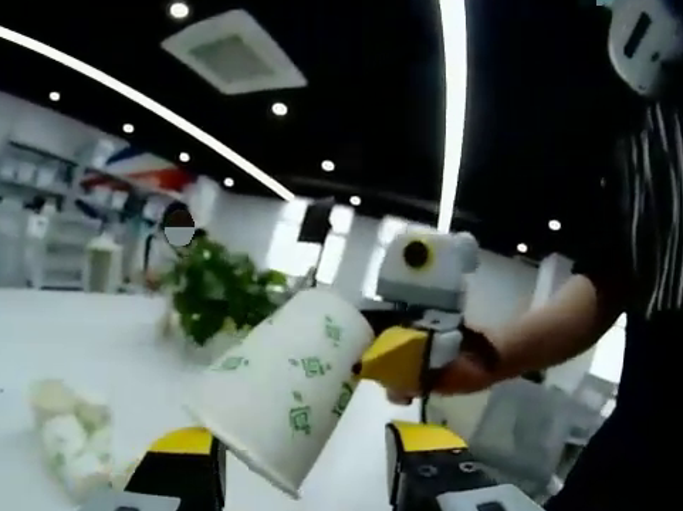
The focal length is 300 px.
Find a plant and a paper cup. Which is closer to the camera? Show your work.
Plant: pixel (219, 287), depth ≈ 67.7 cm
Paper cup: pixel (310, 358), depth ≈ 12.2 cm
Compare the depths: 12.2 < 67.7
Closer to the camera: paper cup
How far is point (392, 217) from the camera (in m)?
5.27
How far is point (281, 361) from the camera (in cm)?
11.6
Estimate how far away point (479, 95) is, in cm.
182.4
